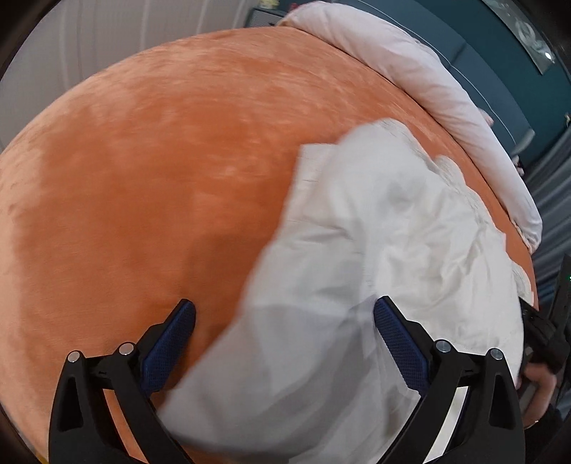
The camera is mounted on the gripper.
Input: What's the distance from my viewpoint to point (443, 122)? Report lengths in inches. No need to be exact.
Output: Maybe 23 in.
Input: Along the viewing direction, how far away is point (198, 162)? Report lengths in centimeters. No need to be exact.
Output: 14 cm.
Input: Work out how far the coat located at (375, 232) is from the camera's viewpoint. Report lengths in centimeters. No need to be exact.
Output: Approximately 13 cm.
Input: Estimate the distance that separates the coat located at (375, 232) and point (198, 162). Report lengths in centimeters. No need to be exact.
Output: 13 cm or so.
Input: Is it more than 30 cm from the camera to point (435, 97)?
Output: yes
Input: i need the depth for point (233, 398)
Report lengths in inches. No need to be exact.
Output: Its depth is about 3 in.
